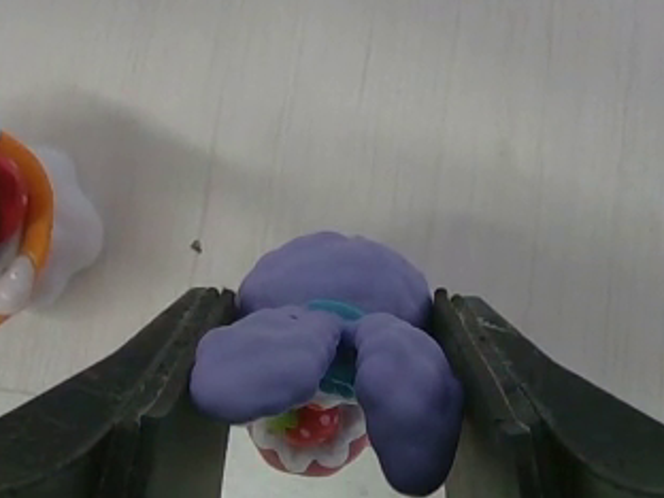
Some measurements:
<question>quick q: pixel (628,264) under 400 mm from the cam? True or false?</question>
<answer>True.</answer>
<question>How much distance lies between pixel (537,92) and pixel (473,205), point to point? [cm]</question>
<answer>3.3 cm.</answer>
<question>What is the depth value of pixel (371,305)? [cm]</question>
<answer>13.2 cm.</answer>
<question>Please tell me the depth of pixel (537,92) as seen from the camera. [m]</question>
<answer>0.204 m.</answer>
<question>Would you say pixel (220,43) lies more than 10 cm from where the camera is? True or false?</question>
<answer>True.</answer>
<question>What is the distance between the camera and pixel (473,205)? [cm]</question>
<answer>20.1 cm.</answer>
